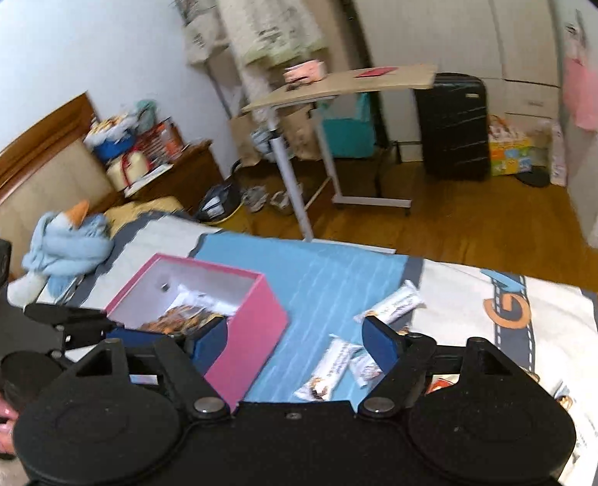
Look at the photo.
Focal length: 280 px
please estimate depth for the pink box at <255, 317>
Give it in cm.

36 centimeters

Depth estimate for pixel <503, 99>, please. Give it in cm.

107 centimeters

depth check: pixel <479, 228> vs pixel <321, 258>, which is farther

pixel <479, 228>

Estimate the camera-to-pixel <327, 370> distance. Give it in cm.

33 centimeters

